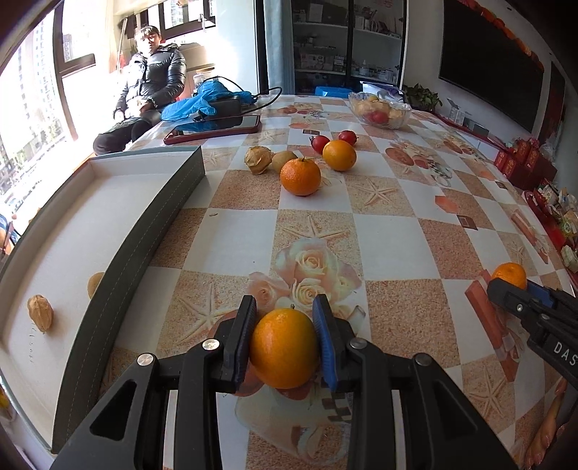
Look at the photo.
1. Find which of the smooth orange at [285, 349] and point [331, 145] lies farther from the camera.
Point [331, 145]
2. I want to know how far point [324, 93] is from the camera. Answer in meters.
Approximately 1.145 meters
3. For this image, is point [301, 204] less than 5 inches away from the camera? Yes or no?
No
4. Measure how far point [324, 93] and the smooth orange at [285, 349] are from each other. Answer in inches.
Approximately 58.6 inches
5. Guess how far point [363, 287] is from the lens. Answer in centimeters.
Approximately 13.4 centimeters
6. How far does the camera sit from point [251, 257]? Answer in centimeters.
Approximately 15.1 centimeters
